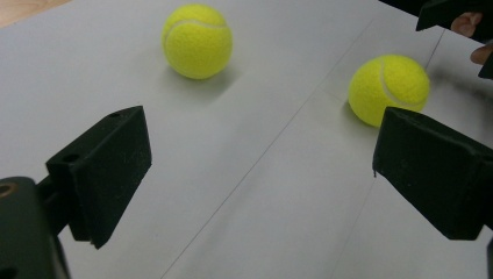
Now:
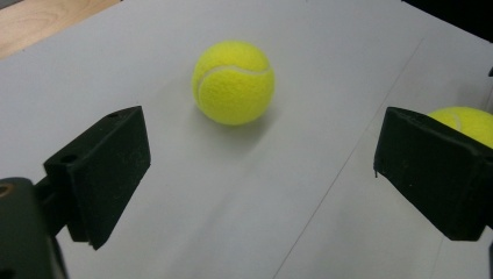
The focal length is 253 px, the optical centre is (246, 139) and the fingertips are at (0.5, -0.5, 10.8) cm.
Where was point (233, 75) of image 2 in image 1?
[192, 26]
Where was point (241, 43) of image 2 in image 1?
[201, 4]
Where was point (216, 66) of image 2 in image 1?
[179, 21]
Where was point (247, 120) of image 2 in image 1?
[210, 73]
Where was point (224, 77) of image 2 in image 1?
[186, 28]
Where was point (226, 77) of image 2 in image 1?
[187, 28]
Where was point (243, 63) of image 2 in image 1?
[202, 17]
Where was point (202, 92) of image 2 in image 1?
[169, 44]
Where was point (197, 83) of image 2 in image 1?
[164, 37]
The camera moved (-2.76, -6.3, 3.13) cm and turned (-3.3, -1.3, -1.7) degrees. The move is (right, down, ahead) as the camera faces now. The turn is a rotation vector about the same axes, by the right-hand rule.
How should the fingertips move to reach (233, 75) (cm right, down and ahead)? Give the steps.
Match in image 1: (192, 26)
Lens distortion: small
With the camera's turn undone = (192, 26) rotated by (3.3, 1.3, 1.7) degrees = (200, 7)
Disparity in y = 7 - 75 = -68 px
Pixels from centre = 7 - 139 = -132 px
Depth = (focal length × move down - pixels from centre × move ahead) / disparity = (253 × (-6.3) - (-132) × 3.13) / (-68) = (-1593.9 - (-413.16)) / (-68) = -1180.74 / (-68) = 17.4 cm
Right of the camera = (x - centre x) × depth / focal length = (233 - 246) × 17.4 / 253 = -0.9 cm
Down from the camera = (y - centre y) × depth / focal length = (75 - 139) × 17.4 / 253 = -4.4 cm
Offset = (right, down, depth) - fingertips = (-0.9, -4.4, 17.4) - (0.5, -0.5, 10.8) = (-1.4, -3.9, 6.6) cm
Between the fingers? no
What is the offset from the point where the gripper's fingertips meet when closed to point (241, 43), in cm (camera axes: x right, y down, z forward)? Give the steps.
Match in image 1: (201, 4)
Lens distortion: small
With the camera's turn undone = (201, 4) rotated by (3.3, 1.3, 1.7) degrees = (210, -16)
Disparity in y = -16 - 43 = -59 px
Pixels from centre = -16 - 139 = -155 px
Depth = (focal length × move down - pixels from centre × move ahead) / disparity = (253 × (-6.3) - (-155) × 3.13) / (-59) = (-1593.9 - (-485.15)) / (-59) = -1108.75 / (-59) = 18.8 cm
Right of the camera = (x - centre x) × depth / focal length = (241 - 246) × 18.8 / 253 = -0.4 cm
Down from the camera = (y - centre y) × depth / focal length = (43 - 139) × 18.8 / 253 = -7.1 cm
Offset = (right, down, depth) - fingertips = (-0.4, -7.1, 18.8) - (0.5, -0.5, 10.8) = (-0.9, -6.6, 8.0) cm
Between the fingers? no
